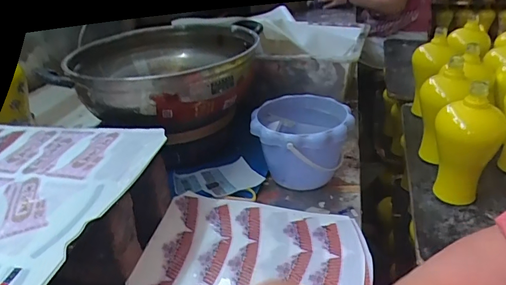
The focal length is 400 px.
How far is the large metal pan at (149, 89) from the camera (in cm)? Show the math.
Endpoints: (35, 72), (254, 62)
Physical size ≈ 39.4 cm
Apparent size = √((254 - 35)² + (72 - 62)²) = 219 px
Distance = focal length · physical size / apparent size = 400 · 39.4 / 219 = 72.0 cm
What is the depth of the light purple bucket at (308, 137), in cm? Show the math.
Endpoints: (249, 124), (354, 124)
Physical size ≈ 17.0 cm
Apparent size = 354 - 249 = 105 px
Distance = focal length · physical size / apparent size = 400 · 17.0 / 105 = 64.8 cm
